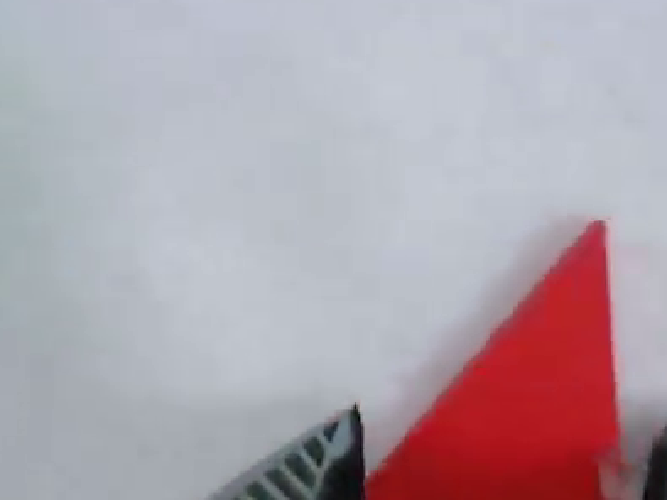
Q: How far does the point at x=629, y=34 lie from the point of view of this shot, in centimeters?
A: Depth: 10.3 cm.
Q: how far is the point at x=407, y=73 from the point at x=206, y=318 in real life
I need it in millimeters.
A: Roughly 52 mm in a straight line.
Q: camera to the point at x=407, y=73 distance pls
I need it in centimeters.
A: Somewhere near 11.3 cm.
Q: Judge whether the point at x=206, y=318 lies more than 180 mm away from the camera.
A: no
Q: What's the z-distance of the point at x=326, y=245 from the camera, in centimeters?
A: About 12.2 cm.
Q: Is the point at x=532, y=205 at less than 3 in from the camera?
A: no
